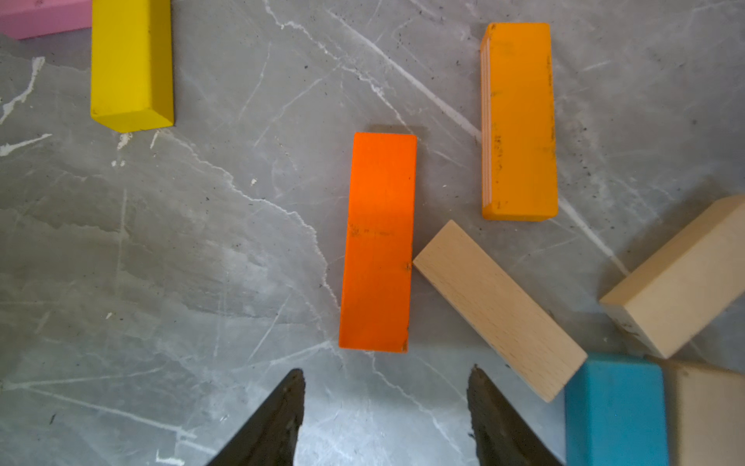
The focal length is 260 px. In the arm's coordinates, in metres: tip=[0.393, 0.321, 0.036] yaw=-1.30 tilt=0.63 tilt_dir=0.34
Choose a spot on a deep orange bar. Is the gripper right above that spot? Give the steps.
Deep orange bar: at (376, 242)
Spot straight below the gripper: (384, 360)
Offset right in the image ≈ -0.002 m
Offset up in the image ≈ 0.049 m
Image right, in the arm's axes = (cos(yaw), sin(yaw)) = (cos(-1.30), sin(-1.30)) = (0.267, -0.964)
Image up, in the arm's axes = (-sin(yaw), cos(yaw)) = (0.964, 0.267)
Move = offset right × image right + offset up × image up = -0.002 × (0.267, -0.964) + 0.049 × (0.964, 0.267) = (0.047, 0.015) m
Target = tip + move = (0.393, 0.321) + (0.047, 0.015) = (0.440, 0.336) m
Distance to move = √(0.047² + 0.015²) = 0.049 m
Lined up (within 0.02 m)? 0.049 ≥ 0.02, so no
